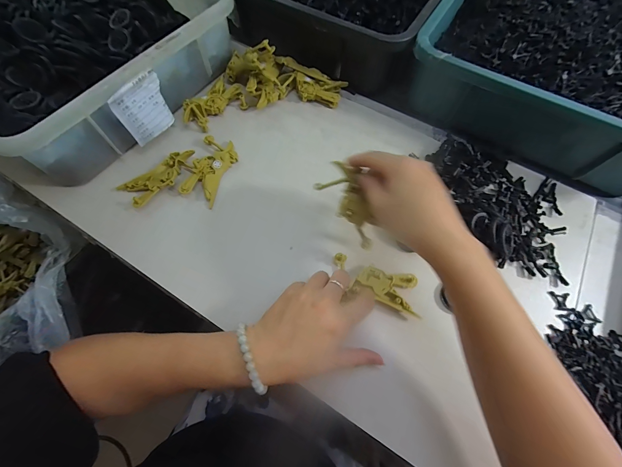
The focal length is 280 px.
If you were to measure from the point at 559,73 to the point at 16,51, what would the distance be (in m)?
0.739

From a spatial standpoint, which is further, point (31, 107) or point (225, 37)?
point (225, 37)

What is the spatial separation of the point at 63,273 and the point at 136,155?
22.7cm

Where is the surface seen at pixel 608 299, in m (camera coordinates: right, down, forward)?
(0.344, 0.076, 0.331)

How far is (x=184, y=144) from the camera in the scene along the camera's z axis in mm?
424

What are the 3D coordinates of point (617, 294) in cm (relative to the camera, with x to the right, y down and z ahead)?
(35.8, 7.2, 33.4)

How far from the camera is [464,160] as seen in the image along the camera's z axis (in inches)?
14.74

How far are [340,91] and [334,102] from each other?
3.4 centimetres

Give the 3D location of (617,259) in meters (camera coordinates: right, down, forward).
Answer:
(0.379, 0.032, 0.353)

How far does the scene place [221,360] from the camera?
24.2 cm

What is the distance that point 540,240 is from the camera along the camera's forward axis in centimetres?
35.5

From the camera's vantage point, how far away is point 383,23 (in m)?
0.452

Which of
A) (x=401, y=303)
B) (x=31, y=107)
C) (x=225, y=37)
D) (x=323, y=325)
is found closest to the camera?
(x=323, y=325)

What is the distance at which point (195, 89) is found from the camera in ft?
1.411

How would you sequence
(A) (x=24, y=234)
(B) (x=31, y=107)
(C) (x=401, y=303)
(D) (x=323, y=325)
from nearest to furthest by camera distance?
(D) (x=323, y=325) < (C) (x=401, y=303) < (B) (x=31, y=107) < (A) (x=24, y=234)

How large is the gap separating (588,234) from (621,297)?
0.080 meters

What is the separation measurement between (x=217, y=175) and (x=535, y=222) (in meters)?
0.417

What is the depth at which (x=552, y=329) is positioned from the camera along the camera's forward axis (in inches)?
12.36

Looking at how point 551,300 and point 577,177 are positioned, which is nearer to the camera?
point 551,300

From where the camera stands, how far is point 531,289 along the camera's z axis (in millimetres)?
333

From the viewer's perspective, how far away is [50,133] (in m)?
0.285

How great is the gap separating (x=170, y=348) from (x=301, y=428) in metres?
0.283

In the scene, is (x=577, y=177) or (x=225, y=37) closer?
(x=577, y=177)
